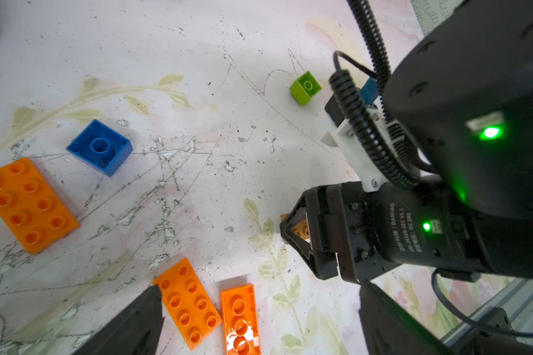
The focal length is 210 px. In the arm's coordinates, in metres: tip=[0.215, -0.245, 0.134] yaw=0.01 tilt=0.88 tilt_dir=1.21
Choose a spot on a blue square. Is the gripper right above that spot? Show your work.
Blue square: at (100, 147)
Going straight down, the gripper lands at: (211, 275)
Offset right in the picture: about -0.105 m
Offset up in the picture: about 0.100 m
Picture right, in the arm's axes = (cos(yaw), sin(yaw)) = (cos(0.01), sin(0.01)) = (1.000, 0.010)
Picture up, in the arm's axes = (-sin(yaw), cos(yaw)) = (-0.010, 1.000)
Move = offset right * picture right + offset up * picture up = -0.105 * (1.000, 0.010) + 0.100 * (-0.010, 1.000) = (-0.106, 0.099) m
New position = tip + move = (0.215, -0.245) + (-0.106, 0.099) = (0.109, -0.146) m
Length of the move = sqrt((-0.106)^2 + 0.099^2) = 0.145 m
Lined up (within 0.02 m)? 0.145 >= 0.02, so no
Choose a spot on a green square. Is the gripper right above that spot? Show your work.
Green square: at (306, 86)
Going straight down, the gripper lands at: (211, 275)
Offset right in the picture: about 0.111 m
Offset up in the picture: about 0.230 m
Picture right, in the arm's axes = (cos(yaw), sin(yaw)) = (cos(0.01), sin(0.01)) = (1.000, 0.010)
Picture up, in the arm's axes = (-sin(yaw), cos(yaw)) = (-0.010, 1.000)
Move = offset right * picture right + offset up * picture up = 0.111 * (1.000, 0.010) + 0.230 * (-0.010, 1.000) = (0.109, 0.231) m
New position = tip + move = (0.215, -0.245) + (0.109, 0.231) = (0.324, -0.014) m
Length of the move = sqrt(0.109^2 + 0.231^2) = 0.255 m
Lined up (within 0.02 m)? 0.255 >= 0.02, so no
